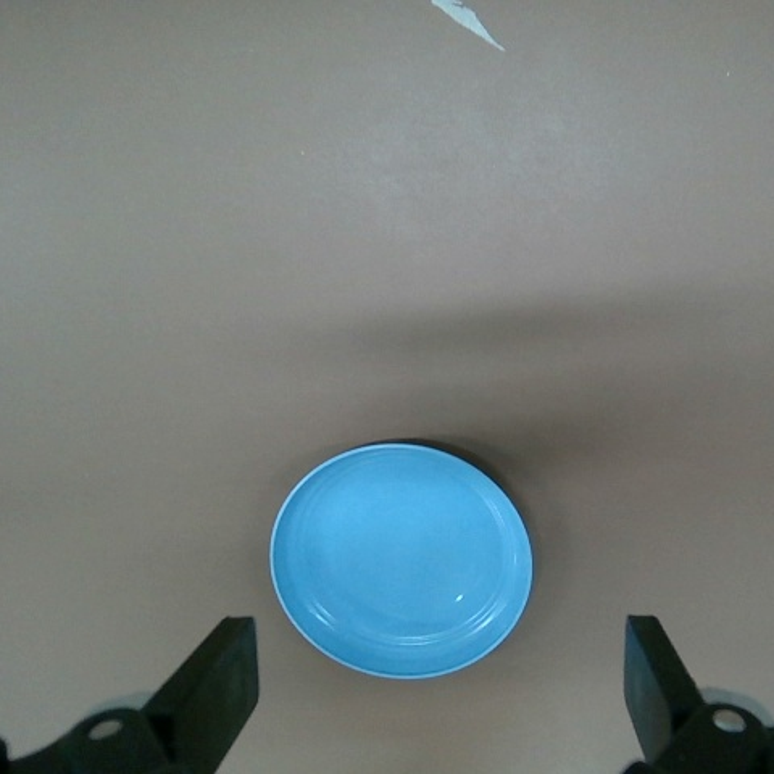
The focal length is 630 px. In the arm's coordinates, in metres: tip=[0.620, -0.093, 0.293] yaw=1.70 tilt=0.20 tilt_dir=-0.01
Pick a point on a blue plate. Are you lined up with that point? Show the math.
Blue plate: pixel (400, 549)
Spot straight below the gripper: (479, 361)
Gap right in the image ≈ -0.063 m
Gap up in the image ≈ -0.147 m
Image right, in the arm's axes = (cos(yaw), sin(yaw)) = (cos(1.70), sin(1.70)) = (-0.129, 0.992)
Image up, in the arm's axes = (-sin(yaw), cos(yaw)) = (-0.992, -0.129)
Move = gap right * image right + gap up * image up = -0.063 * (-0.129, 0.992) + (-0.147) * (-0.992, -0.129) = (0.154, -0.044) m
Goal = tip + move = (0.620, -0.093) + (0.154, -0.044) = (0.774, -0.137) m
Distance to move = sqrt(0.154^2 + (-0.044)^2) = 0.160 m
Lined up (within 0.02 m)? 0.160 >= 0.02, so no
